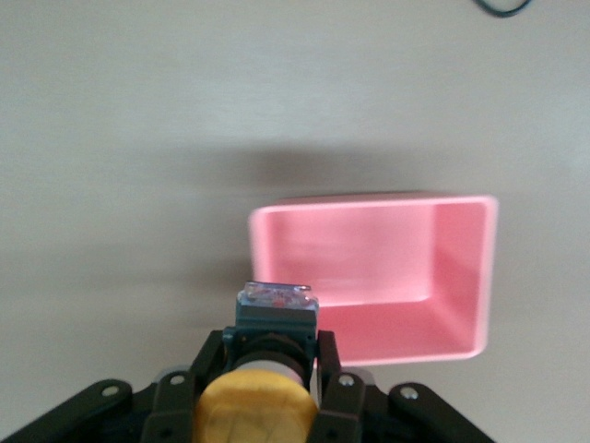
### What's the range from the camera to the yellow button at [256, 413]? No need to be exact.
0.10 m

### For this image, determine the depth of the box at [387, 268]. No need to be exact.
0.29 m

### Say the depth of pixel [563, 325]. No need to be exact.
0.31 m

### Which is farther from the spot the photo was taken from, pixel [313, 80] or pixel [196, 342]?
Pixel [196, 342]

